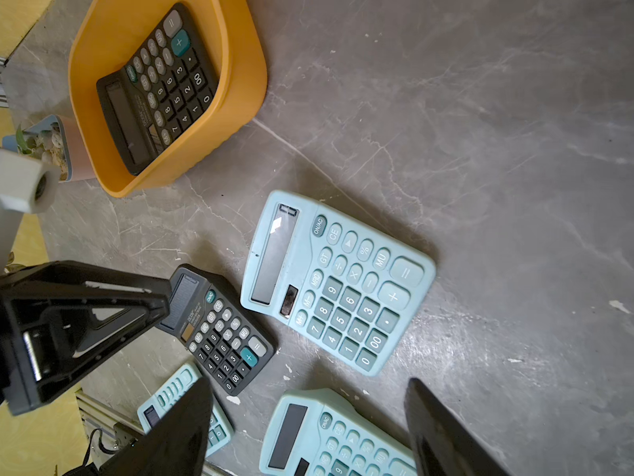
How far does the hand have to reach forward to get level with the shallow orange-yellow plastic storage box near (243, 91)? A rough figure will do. About 19 cm along the axis.
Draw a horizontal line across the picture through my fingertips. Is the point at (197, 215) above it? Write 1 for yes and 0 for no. 1.
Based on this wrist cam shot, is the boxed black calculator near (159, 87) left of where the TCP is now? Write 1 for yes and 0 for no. 1
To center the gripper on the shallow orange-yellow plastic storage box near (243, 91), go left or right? Left!
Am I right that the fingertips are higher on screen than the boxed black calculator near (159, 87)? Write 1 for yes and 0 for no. 0.
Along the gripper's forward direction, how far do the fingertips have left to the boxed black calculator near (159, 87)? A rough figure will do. Close to 28 cm.
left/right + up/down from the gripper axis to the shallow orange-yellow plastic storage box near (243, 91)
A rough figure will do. It's 5 cm to the left and 9 cm up in the gripper's frame.
